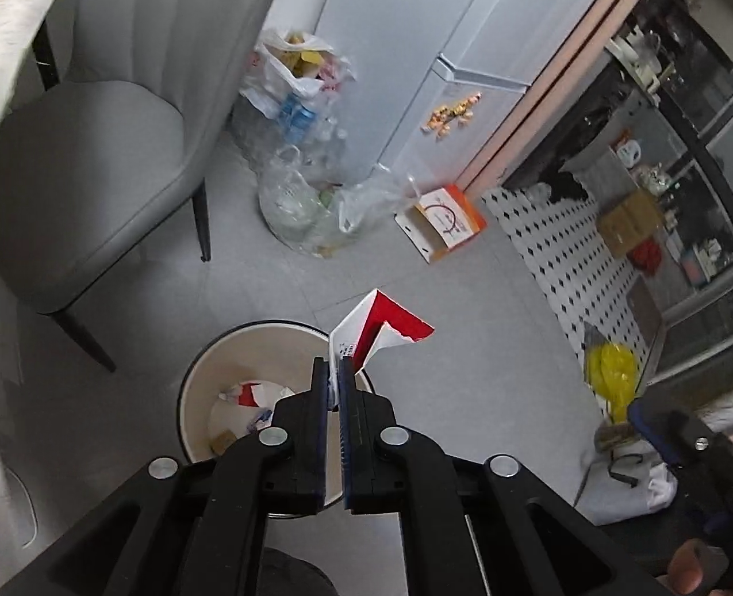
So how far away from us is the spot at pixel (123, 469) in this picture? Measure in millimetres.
569 mm
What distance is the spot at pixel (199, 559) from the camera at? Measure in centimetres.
4.1 cm
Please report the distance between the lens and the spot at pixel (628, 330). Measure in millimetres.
1654 mm
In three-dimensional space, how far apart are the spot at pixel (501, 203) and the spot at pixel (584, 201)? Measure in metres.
1.079 m
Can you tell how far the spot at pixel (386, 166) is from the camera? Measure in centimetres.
93.4 cm
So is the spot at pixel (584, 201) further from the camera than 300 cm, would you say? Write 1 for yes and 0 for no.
0
